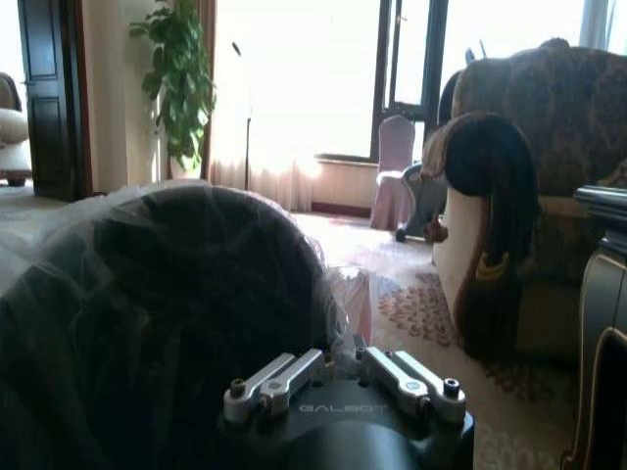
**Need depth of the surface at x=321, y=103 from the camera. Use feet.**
13 feet

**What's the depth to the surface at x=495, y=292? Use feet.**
4 feet

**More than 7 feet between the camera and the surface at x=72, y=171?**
Yep

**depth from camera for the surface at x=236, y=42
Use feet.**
12 feet

